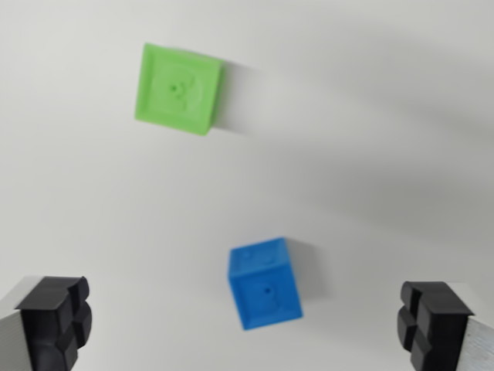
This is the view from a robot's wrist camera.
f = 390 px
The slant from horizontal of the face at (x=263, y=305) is 4°.
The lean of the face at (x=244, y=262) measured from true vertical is 0°.
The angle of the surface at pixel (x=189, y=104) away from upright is 88°.
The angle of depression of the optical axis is 75°.
